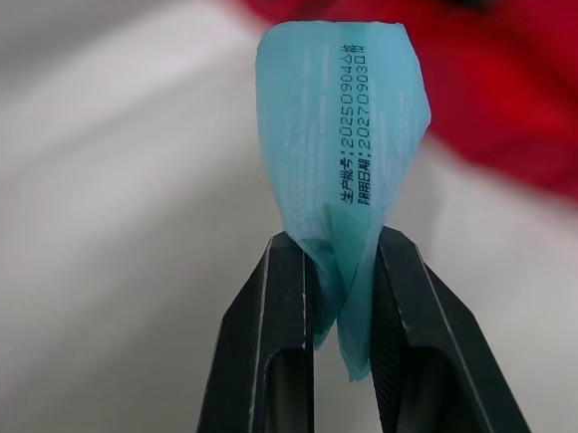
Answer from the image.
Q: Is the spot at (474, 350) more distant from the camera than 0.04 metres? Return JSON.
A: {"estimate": true}
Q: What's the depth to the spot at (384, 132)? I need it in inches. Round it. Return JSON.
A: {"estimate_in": 3}
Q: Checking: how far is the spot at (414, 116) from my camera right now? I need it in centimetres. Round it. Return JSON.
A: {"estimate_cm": 9}
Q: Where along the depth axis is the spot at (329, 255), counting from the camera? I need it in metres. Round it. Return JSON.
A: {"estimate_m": 0.07}
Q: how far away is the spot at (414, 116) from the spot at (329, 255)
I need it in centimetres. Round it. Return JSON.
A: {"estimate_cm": 4}
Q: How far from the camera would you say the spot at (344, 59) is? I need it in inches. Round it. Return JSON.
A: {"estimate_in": 4}
